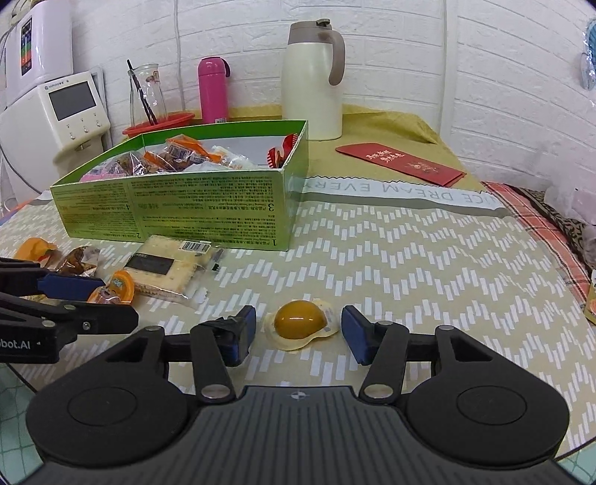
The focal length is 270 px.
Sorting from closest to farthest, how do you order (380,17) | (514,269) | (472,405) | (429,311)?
1. (472,405)
2. (429,311)
3. (514,269)
4. (380,17)

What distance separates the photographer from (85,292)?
165mm

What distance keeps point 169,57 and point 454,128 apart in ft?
2.583

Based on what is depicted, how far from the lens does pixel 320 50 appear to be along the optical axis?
0.457 m

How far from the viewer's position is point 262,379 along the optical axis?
137mm

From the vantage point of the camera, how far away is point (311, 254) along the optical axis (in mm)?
228

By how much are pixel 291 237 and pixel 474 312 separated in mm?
166

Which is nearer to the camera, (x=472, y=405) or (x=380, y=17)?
(x=472, y=405)

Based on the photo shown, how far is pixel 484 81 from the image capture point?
1.642 feet

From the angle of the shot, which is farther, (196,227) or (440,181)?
(440,181)

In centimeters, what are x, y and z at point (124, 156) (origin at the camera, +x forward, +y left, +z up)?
(26.2, 20.0, 9.9)

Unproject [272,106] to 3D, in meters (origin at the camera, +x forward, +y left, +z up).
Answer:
(0.634, 0.066, 0.338)

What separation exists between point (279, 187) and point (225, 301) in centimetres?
9.0

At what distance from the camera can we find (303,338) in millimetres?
156

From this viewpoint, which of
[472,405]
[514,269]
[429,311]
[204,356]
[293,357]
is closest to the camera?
[472,405]

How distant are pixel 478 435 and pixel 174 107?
847 millimetres

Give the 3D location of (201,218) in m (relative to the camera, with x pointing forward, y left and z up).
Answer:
(0.221, 0.082, 0.020)

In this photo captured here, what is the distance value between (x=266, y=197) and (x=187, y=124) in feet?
1.725

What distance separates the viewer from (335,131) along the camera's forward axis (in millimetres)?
560

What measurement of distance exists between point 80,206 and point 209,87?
1.471 feet

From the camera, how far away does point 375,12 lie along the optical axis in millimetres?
467

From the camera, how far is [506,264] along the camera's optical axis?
0.206m

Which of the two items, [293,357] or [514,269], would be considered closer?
[293,357]
